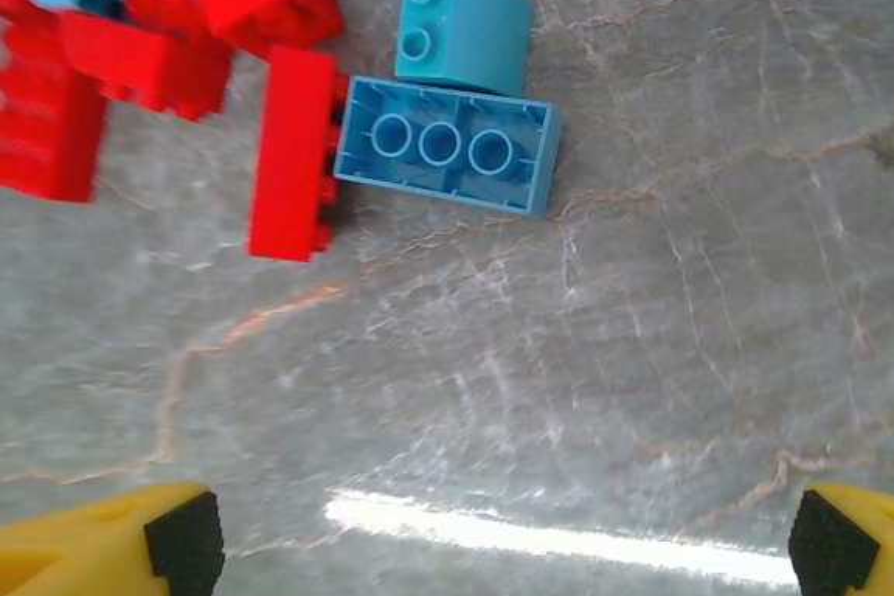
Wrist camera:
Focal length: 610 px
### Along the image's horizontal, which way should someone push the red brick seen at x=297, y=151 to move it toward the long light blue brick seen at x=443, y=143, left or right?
right

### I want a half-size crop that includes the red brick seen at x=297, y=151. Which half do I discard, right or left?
right

